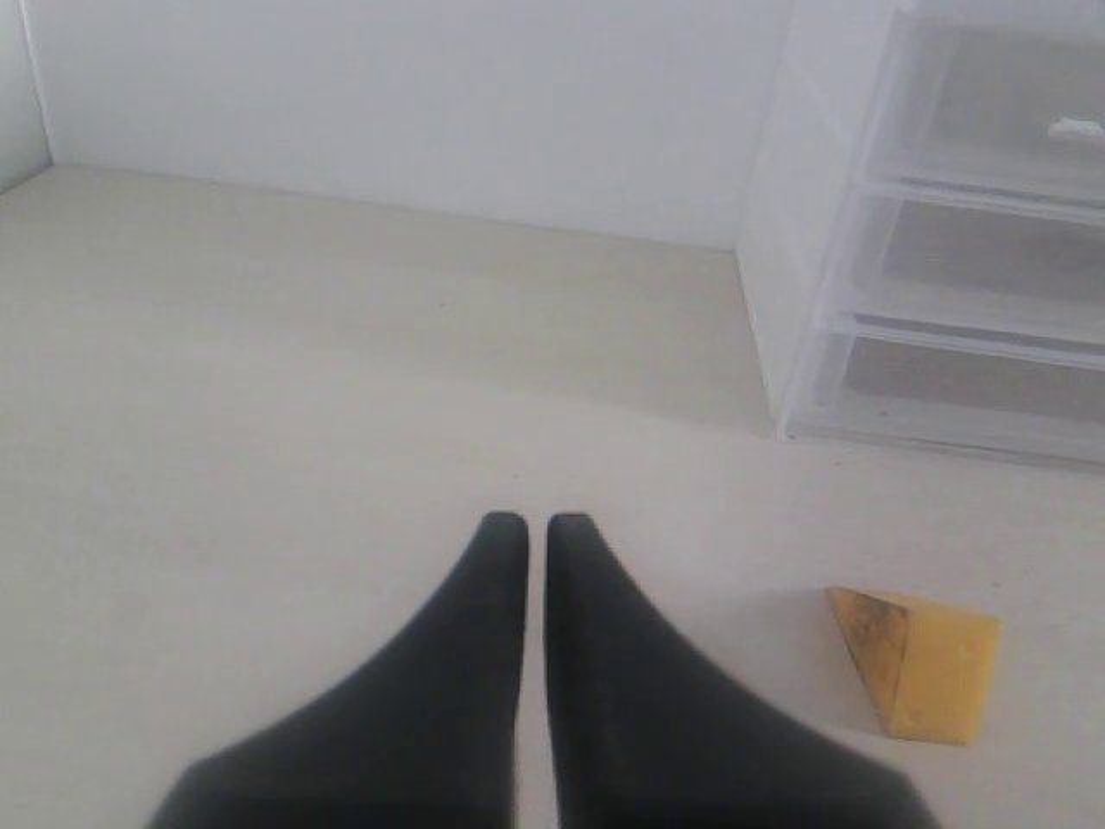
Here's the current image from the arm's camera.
How broad is the sponge located at (915, 660)?
Options: 5.2 cm | 2.9 cm | 1.6 cm
Answer: 5.2 cm
